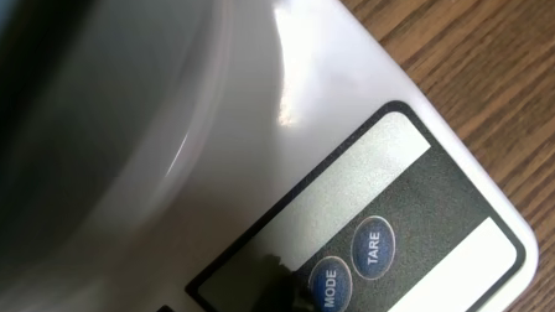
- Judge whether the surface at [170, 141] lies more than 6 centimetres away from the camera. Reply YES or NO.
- YES
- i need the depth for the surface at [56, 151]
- 9.5 centimetres
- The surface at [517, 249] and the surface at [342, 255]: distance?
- 4.6 centimetres
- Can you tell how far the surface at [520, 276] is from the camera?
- 10.2 centimetres
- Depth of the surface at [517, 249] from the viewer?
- 10.1 centimetres
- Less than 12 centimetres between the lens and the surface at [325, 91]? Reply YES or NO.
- YES
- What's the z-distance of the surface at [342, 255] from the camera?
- 9.8 centimetres
